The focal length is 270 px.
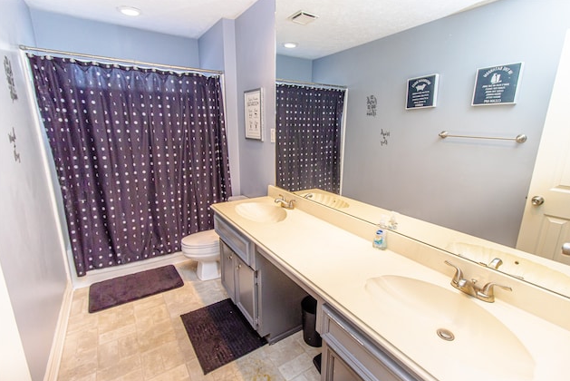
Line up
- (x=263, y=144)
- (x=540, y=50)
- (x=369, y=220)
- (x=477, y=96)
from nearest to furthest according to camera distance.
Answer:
(x=540, y=50)
(x=477, y=96)
(x=369, y=220)
(x=263, y=144)

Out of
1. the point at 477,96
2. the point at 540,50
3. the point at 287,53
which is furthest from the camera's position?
the point at 287,53

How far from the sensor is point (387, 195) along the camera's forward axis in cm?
139

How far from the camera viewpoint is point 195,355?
67.3 inches

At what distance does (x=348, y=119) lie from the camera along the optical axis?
1543 millimetres

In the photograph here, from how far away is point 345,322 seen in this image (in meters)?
0.94

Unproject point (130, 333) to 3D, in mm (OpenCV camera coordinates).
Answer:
(-1089, 1010, 1897)

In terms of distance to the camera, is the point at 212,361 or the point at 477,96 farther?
the point at 212,361

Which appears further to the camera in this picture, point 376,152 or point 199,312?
point 199,312

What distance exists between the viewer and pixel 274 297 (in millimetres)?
1696

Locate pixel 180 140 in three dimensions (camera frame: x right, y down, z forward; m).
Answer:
(-1.01, -0.49, 2.60)

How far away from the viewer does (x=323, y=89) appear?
5.52 ft

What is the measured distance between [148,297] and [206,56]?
247 cm

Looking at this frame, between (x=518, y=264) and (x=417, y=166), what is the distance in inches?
20.5

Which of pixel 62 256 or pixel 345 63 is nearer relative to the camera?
pixel 345 63

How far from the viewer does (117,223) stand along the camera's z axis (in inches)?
96.5

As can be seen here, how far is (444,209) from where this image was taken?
116 cm

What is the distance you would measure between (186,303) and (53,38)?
260 cm

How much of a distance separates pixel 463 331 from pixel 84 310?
2.54m

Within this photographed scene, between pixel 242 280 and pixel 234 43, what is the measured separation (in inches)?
84.9

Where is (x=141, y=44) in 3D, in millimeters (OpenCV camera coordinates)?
(-1466, -1490, 2751)

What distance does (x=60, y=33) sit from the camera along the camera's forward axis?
7.86 ft

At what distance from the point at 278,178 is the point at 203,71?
127 centimetres
